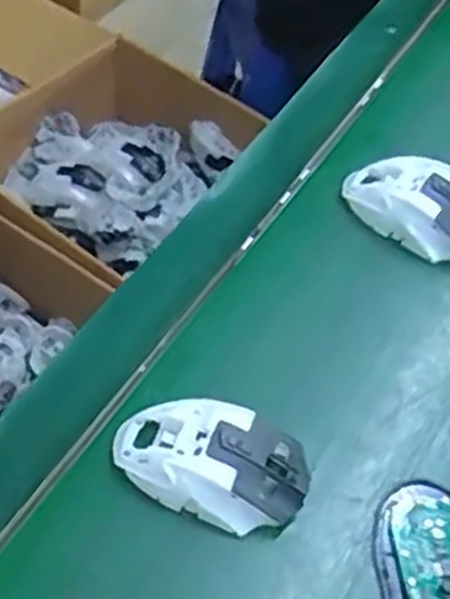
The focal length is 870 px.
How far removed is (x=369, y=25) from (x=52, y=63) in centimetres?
103.1

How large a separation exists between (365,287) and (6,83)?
3.928ft

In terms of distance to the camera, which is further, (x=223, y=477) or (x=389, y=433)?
(x=389, y=433)

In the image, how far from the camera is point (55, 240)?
1.081 m

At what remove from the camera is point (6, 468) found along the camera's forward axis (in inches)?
20.25

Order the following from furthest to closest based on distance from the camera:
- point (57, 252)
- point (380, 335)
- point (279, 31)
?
point (279, 31) > point (57, 252) > point (380, 335)

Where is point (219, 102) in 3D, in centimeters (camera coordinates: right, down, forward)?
(-0.9, -28.4, 129.3)

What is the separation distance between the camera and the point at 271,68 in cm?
130.3

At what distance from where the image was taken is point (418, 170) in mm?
661

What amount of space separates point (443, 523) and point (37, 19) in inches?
58.80

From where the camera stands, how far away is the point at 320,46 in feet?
4.508

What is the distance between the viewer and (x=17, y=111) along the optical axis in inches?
61.84

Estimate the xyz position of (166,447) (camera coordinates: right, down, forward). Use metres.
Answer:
(-0.034, 0.086, 0.501)

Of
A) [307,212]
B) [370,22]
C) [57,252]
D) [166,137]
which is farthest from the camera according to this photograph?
[166,137]

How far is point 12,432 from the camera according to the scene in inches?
20.41

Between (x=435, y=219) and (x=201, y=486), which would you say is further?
(x=435, y=219)

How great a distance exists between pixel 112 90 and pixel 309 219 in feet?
2.688

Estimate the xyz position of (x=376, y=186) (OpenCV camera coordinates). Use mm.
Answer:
(113, -84, 665)

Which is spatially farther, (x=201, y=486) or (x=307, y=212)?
(x=307, y=212)

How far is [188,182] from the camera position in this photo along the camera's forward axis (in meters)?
1.264

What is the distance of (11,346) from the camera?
42.37 inches

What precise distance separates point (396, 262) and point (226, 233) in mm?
128

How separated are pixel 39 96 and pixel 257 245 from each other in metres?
1.038
